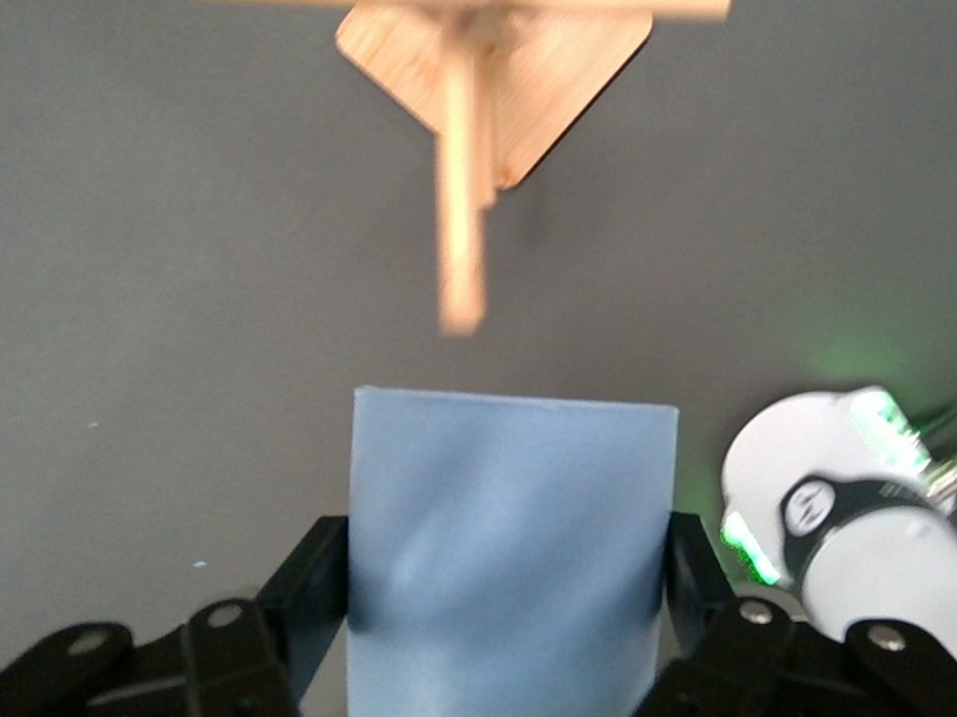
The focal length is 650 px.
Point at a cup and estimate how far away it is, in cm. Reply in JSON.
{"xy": [511, 559], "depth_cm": 11.6}
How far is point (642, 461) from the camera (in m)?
0.125
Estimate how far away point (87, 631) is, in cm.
10.3
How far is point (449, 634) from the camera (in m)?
0.119
